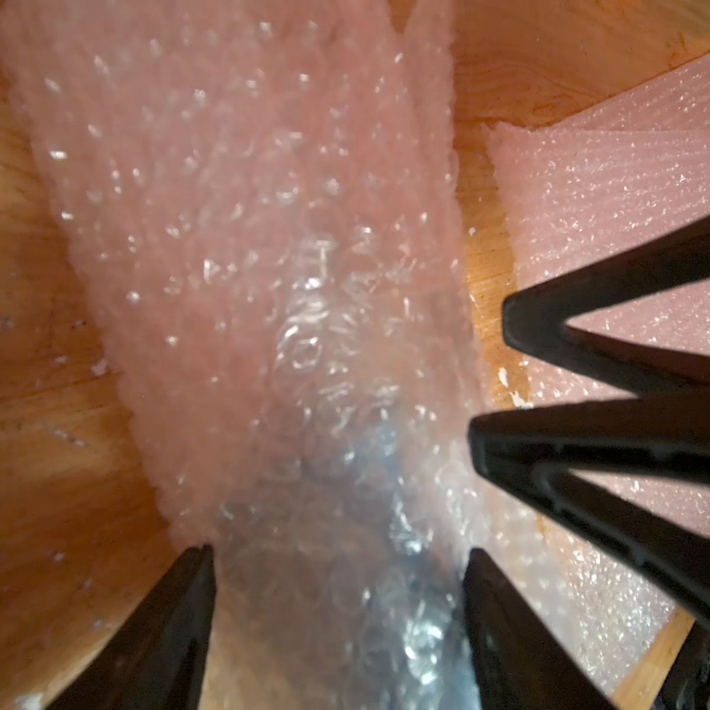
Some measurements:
Is the bubble wrap sheet near (633, 168) within a radius of 200 millimetres around the gripper fingertips? Answer yes or no.
no
